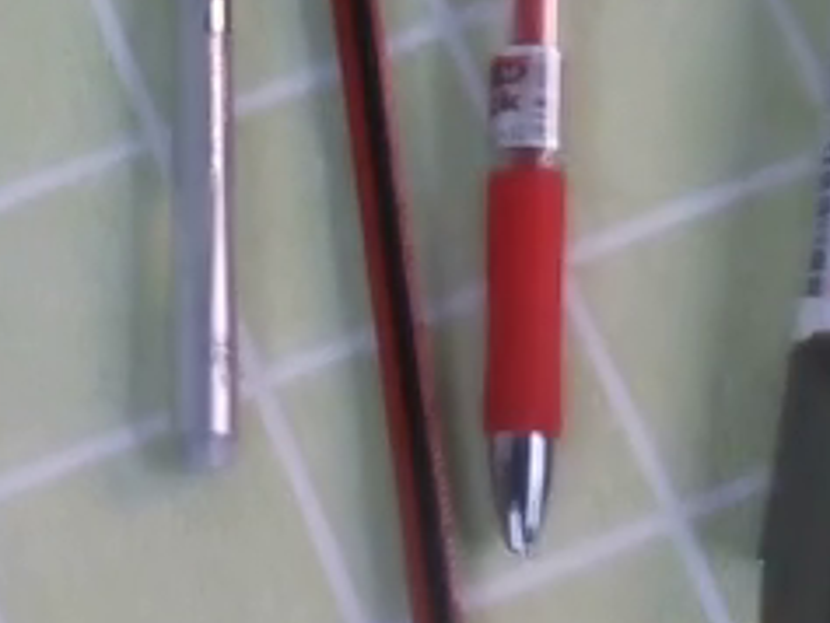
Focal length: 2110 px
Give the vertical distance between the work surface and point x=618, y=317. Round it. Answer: 0 cm.
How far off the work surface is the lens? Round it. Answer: 31 cm.
